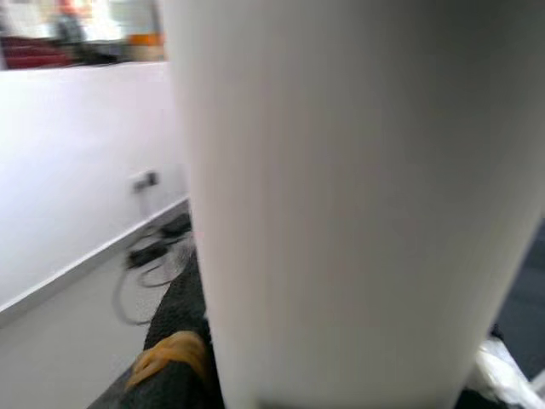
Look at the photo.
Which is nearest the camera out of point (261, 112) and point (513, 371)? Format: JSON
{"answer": "point (261, 112)"}
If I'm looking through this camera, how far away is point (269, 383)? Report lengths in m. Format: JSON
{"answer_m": 0.064}
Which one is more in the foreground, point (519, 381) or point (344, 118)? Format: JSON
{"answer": "point (344, 118)"}
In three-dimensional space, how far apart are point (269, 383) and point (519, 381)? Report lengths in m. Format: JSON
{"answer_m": 0.049}
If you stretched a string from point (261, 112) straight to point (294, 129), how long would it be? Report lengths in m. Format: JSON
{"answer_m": 0.005}
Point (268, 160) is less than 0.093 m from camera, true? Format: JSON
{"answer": true}
